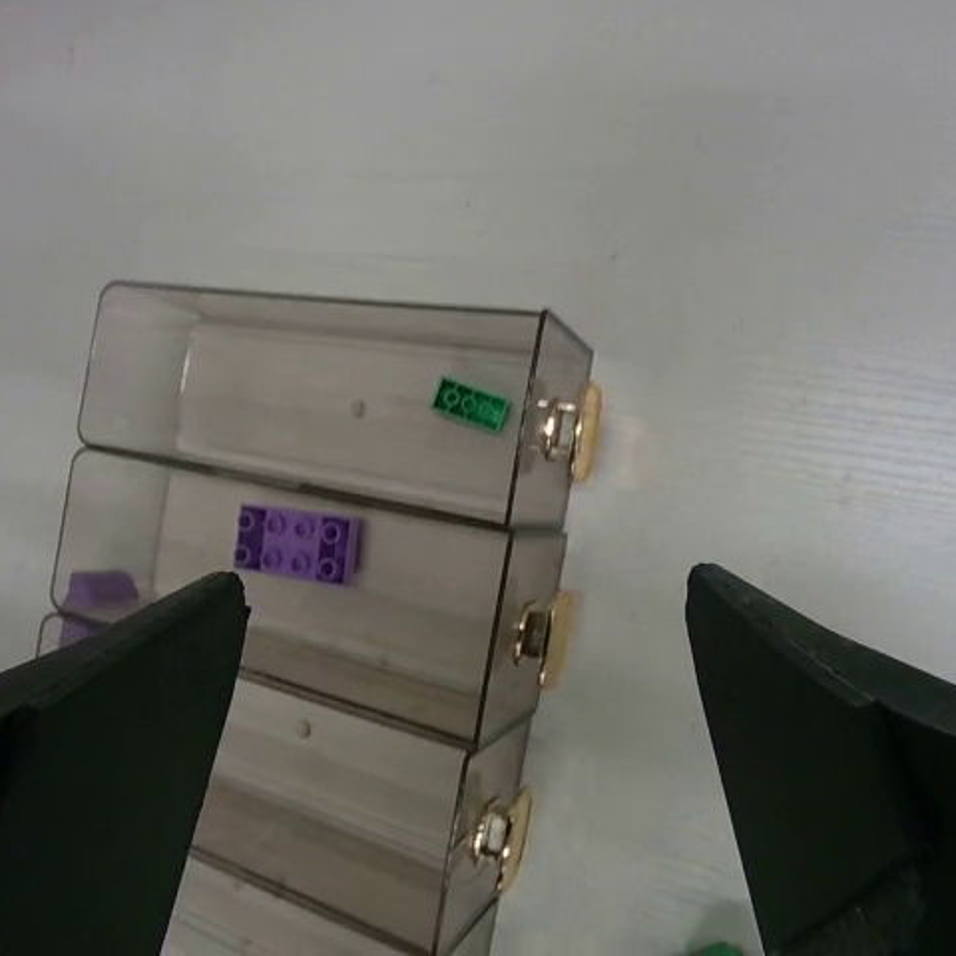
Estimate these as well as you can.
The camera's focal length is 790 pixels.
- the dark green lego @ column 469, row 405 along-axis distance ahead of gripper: 16.7 centimetres
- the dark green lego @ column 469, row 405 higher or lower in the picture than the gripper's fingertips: higher
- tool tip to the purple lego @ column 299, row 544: 23.0 centimetres
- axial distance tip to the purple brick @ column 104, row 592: 13.1 centimetres
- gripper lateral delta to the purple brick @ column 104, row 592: 18.9 centimetres left
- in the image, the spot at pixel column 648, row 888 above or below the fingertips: below
